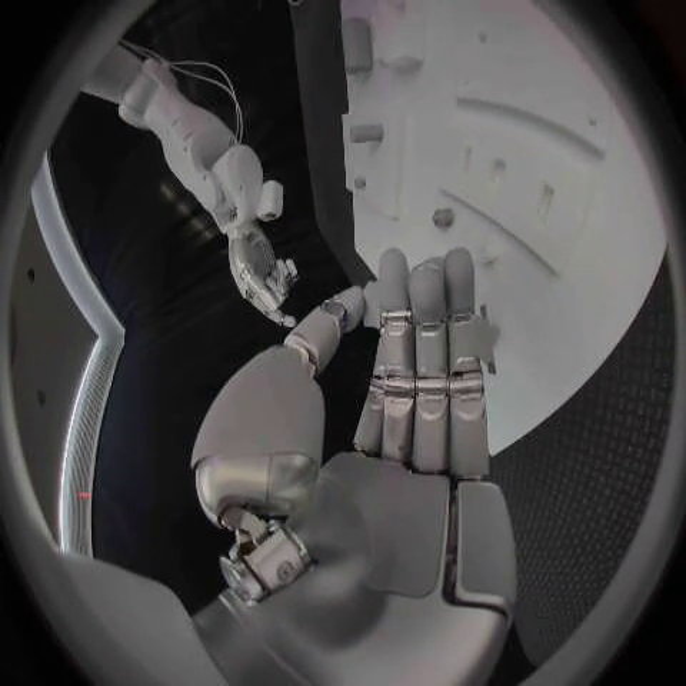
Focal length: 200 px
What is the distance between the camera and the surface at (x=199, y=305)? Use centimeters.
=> Estimated at 105.8 centimeters.
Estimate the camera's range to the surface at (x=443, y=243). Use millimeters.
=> About 168 millimeters from the camera.
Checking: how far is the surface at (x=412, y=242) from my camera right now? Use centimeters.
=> Close to 21.6 centimeters.
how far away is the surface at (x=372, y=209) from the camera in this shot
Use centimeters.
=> Roughly 27.5 centimeters from the viewpoint.
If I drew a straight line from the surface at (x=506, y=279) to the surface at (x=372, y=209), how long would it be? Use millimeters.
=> About 222 millimeters apart.
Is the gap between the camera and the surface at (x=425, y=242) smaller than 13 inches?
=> yes
